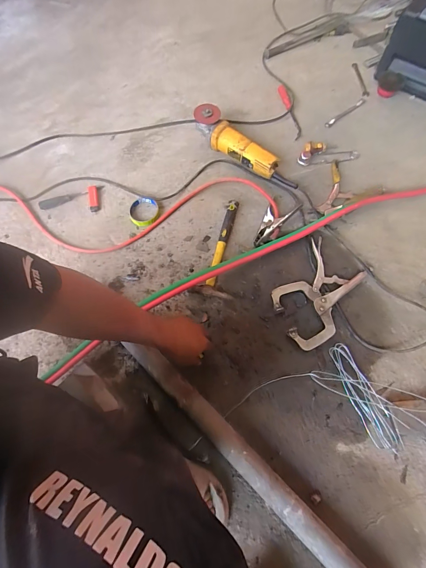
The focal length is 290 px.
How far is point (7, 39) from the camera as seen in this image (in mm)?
1120

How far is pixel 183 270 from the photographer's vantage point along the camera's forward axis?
2.463 ft

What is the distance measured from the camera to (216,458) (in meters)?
0.59

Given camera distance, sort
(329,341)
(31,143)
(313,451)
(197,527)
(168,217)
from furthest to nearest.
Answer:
(31,143) > (168,217) > (329,341) > (313,451) > (197,527)

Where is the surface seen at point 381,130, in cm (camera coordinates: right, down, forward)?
(50.8, -46.4, 88.4)

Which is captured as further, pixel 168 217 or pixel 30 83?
pixel 30 83

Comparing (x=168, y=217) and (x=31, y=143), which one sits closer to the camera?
(x=168, y=217)

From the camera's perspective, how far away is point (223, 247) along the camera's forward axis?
757mm

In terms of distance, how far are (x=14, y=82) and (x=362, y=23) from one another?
1220 mm

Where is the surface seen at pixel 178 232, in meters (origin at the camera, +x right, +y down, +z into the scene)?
(-0.092, -0.139, 0.789)

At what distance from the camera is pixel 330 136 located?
894mm

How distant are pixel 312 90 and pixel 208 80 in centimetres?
34.4

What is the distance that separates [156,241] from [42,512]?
61.6 cm

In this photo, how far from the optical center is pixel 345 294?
70.1 centimetres

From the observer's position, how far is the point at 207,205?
0.82 meters

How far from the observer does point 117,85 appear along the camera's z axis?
103.9cm

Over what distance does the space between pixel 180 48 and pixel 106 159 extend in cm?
56.5

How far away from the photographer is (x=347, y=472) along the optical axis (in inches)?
22.61

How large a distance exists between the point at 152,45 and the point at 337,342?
121.7cm

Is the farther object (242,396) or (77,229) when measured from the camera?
(77,229)

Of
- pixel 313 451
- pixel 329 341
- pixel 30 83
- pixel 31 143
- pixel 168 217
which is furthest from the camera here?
pixel 30 83

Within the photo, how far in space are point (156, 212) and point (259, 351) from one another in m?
0.47

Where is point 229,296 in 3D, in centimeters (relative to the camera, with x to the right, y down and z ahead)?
(4.0, 3.1, 71.0)
